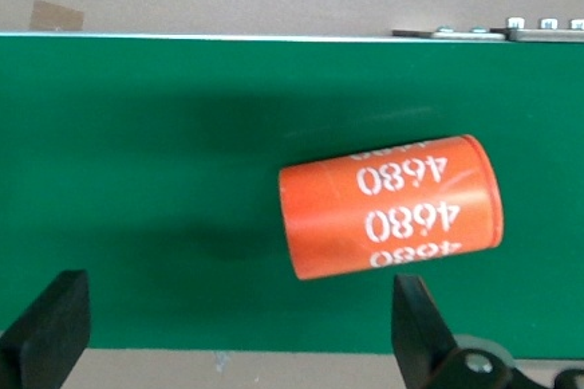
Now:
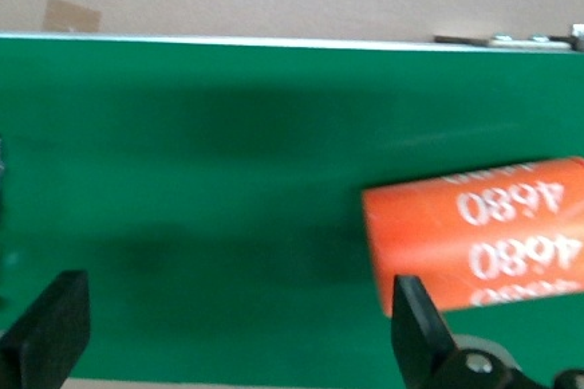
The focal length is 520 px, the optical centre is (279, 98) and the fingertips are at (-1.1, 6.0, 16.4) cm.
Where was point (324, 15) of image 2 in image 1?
[291, 12]
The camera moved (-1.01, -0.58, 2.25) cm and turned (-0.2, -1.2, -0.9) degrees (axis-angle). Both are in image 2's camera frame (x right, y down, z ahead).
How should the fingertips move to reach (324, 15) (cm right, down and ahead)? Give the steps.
Match in image 1: (291, 12)
Lens distortion: small
With the camera's turn undone = (291, 12) rotated by (0.2, 1.2, 0.9) degrees = (303, 10)
Disparity in x = 303 - 324 = -21 px
Pixels from centre = 303 - 279 = 24 px
Depth = (focal length · move right - pixels from centre · move ahead) / disparity = (520 · (-1.01) - 24 · 2.25) / (-21) = (-525.2 - 54) / (-21) = -579.2 / (-21) = 27.6 cm
Right of the camera = (x - centre x) · depth / focal length = (324 - 279) · 27.6 / 520 = 2.4 cm
Down from the camera = (y - centre y) · depth / focal length = (15 - 98) · 27.6 / 520 = -4.4 cm
From the fingertips = (right, down, depth) - fingertips = (2.4, -4.4, 27.6) - (-1.1, 6.0, 16.4) = (3.5, -10.4, 11.2) cm
Between the fingers? no
